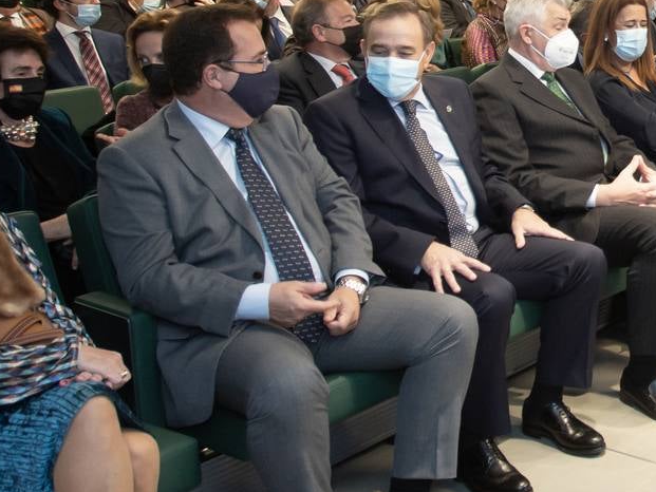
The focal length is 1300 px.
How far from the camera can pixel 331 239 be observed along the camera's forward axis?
3.29 m

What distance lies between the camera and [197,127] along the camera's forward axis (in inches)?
123

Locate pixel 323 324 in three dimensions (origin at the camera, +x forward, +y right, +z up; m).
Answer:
(3.05, -0.01, -0.18)

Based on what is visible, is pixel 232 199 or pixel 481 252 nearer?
pixel 232 199

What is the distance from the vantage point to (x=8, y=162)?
354cm

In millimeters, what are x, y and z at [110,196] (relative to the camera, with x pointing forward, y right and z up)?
(3026, -498, 112)

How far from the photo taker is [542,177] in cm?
396

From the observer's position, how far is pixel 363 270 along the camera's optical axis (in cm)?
320

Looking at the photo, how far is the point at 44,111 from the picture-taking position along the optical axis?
3830 millimetres

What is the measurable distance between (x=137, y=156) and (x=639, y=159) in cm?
181

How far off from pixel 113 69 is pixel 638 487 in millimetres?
3766

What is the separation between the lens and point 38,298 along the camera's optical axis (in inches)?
103

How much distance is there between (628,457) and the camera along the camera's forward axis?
11.7 feet

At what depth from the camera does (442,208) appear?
363 cm

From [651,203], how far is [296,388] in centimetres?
169

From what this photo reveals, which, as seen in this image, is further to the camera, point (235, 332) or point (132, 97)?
point (132, 97)

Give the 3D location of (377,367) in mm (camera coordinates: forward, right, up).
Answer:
(3063, 118, -288)

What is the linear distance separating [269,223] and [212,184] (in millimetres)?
169

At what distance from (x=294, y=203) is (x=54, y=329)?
2.60ft

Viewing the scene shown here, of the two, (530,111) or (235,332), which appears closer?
(235,332)

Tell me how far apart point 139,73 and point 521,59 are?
51.8 inches
